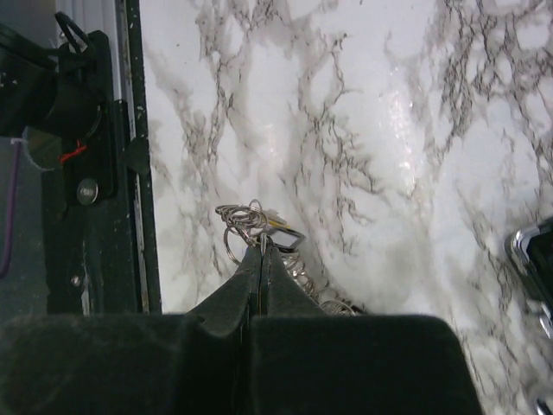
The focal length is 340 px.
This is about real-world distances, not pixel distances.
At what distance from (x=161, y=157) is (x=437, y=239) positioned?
0.912 ft

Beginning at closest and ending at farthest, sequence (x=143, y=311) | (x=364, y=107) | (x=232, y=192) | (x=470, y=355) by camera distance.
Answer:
1. (x=470, y=355)
2. (x=364, y=107)
3. (x=232, y=192)
4. (x=143, y=311)

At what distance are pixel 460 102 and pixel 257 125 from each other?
0.581 feet

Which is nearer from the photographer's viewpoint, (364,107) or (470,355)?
(470,355)

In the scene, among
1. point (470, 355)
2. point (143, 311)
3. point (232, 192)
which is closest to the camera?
point (470, 355)

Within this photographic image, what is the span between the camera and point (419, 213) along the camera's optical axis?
275 mm

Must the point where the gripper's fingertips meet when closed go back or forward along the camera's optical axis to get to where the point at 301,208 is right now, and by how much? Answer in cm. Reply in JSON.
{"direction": "forward", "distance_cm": 15.7}

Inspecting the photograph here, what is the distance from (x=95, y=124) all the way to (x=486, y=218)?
15.46 inches

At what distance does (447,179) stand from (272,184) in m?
0.148

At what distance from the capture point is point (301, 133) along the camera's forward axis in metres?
0.312

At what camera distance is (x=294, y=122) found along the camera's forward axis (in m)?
0.315

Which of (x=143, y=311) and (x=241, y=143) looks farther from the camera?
(x=143, y=311)

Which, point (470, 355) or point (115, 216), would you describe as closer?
point (470, 355)

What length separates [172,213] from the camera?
0.348 metres

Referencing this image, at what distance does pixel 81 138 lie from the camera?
37.9 centimetres

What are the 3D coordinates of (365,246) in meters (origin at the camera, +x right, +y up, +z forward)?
(0.073, -0.032, 0.286)

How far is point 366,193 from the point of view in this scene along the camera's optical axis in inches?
11.39

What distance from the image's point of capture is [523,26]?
262 mm

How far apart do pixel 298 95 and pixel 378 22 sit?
93 millimetres

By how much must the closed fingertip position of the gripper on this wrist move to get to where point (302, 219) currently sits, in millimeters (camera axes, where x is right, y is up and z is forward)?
(28, 11, 156)

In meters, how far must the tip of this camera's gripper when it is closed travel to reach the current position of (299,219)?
0.159

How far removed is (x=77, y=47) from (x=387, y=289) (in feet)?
1.404

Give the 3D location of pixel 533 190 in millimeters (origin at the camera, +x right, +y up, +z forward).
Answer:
(191, 14, 251)

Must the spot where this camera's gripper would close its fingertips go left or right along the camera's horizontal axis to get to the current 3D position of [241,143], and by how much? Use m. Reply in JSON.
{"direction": "left", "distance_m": 0.030}

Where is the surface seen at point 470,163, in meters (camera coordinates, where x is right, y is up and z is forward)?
(0.152, 0.036, 0.266)

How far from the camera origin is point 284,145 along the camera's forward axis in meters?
0.316

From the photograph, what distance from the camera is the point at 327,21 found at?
313 millimetres
